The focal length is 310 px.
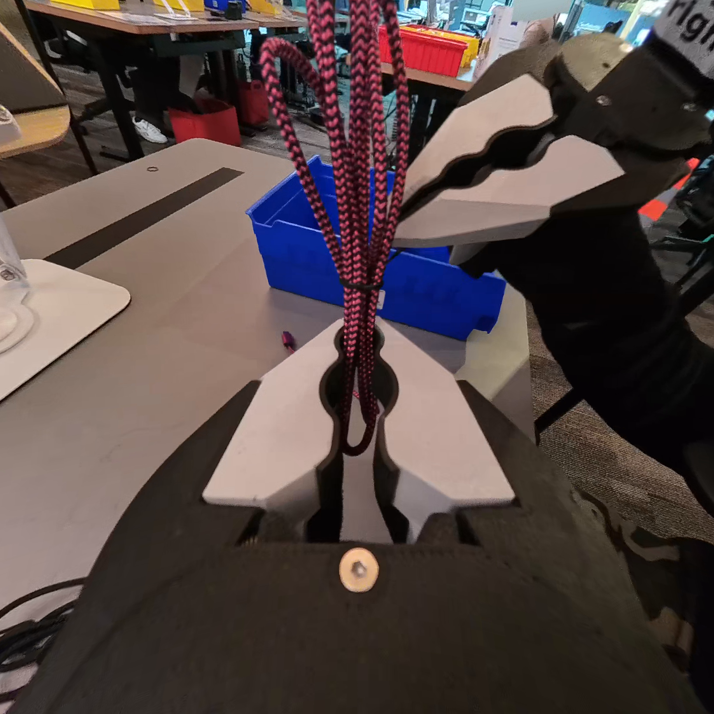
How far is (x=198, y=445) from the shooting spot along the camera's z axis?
7.5 cm

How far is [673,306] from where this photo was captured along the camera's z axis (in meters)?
0.24

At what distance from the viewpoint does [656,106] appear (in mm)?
130

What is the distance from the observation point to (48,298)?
0.35 metres

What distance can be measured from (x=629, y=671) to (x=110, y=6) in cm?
290.0

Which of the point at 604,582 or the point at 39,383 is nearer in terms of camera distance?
the point at 604,582

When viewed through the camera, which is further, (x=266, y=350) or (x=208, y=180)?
(x=208, y=180)

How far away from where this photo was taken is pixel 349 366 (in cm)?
12.0

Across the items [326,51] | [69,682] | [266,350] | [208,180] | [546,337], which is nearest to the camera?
[69,682]

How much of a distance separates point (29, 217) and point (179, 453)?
613 mm

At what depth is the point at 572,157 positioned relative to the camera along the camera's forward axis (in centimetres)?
12.2

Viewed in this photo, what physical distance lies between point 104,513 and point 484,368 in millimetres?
374

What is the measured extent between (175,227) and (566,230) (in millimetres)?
514

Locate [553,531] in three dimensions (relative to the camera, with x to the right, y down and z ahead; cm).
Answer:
(3.6, 3.2, 5.8)

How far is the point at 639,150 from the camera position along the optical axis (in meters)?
0.13

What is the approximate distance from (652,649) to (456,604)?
0.092ft

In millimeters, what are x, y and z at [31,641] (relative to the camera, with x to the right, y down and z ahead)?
(-183, 159, 181)

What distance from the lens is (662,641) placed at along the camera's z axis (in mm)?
240

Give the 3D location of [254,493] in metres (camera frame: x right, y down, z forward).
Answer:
(-0.021, 0.028, 0.065)

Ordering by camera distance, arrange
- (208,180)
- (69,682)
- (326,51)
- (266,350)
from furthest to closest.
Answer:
(208,180)
(266,350)
(326,51)
(69,682)

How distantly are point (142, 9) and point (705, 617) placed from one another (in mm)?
3229

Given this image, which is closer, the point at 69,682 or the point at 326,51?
the point at 69,682

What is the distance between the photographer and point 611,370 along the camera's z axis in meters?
0.27
